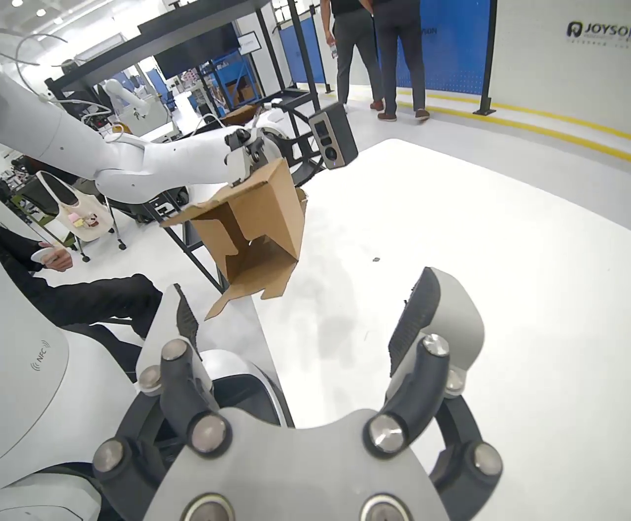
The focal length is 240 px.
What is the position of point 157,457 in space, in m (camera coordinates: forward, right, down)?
(0.066, -0.040, 0.054)

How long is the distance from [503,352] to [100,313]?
996mm

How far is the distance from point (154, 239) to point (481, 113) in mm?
2924

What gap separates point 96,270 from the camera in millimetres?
1929

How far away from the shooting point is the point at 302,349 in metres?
0.36

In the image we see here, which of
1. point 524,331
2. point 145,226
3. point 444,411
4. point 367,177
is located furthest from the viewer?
point 145,226

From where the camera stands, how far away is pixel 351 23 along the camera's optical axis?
1.95 meters

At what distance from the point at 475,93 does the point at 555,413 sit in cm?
256.6

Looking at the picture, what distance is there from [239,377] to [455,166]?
0.76 meters

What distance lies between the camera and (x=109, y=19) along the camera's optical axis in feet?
9.89

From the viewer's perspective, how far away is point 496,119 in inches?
67.30

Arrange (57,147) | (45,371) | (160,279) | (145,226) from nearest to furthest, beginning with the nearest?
(45,371) < (57,147) < (160,279) < (145,226)

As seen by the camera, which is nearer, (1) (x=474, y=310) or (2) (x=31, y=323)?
(1) (x=474, y=310)

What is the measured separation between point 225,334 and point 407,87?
295.0 centimetres

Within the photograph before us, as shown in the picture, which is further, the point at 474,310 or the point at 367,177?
the point at 367,177

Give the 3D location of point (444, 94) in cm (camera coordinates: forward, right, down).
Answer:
(209.1, 135.7, -159.8)

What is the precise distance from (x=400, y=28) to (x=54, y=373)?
2668mm

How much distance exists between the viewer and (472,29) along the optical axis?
158.6 centimetres

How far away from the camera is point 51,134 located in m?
0.32

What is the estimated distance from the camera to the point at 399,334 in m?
0.09

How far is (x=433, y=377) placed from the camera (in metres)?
0.07

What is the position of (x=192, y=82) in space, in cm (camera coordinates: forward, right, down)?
(338.9, -161.6, -269.6)
